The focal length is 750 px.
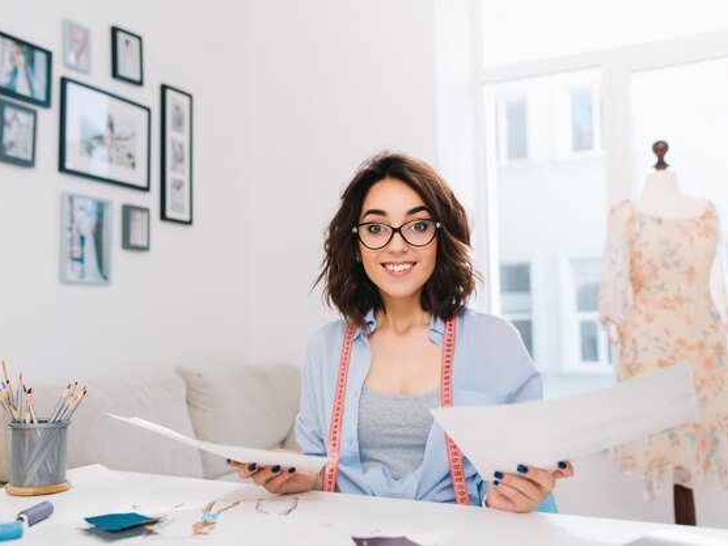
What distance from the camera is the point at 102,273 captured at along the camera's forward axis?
273 centimetres

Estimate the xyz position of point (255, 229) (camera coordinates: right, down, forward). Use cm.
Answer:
(-53, -21, 364)

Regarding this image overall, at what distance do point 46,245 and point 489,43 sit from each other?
7.71 ft

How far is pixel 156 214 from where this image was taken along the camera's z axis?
3.04m

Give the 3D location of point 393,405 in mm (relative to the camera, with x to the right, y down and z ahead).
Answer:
(57, 255, 1438)

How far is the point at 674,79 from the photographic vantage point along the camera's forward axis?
133 inches

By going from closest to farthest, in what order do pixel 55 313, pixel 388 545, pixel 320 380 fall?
1. pixel 388 545
2. pixel 320 380
3. pixel 55 313

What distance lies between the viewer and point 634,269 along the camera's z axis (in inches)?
106

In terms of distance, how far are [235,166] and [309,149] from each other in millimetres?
369

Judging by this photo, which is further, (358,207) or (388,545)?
(358,207)

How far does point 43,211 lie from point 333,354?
1.45 metres

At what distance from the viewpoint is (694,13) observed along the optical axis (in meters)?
3.33

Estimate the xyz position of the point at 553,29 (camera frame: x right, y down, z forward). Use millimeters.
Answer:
(911, -1173, 3595)

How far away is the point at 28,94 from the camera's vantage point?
2.43 m

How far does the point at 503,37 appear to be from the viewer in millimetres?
3713

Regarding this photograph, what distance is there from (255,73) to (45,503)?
116 inches

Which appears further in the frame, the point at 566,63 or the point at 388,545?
the point at 566,63

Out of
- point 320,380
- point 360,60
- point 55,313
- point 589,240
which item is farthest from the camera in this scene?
point 589,240

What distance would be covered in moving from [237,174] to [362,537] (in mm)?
2852

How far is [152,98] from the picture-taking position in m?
3.05

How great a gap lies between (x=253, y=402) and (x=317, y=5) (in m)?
1.94

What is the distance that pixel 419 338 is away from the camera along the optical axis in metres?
1.52

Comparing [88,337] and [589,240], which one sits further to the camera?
[589,240]
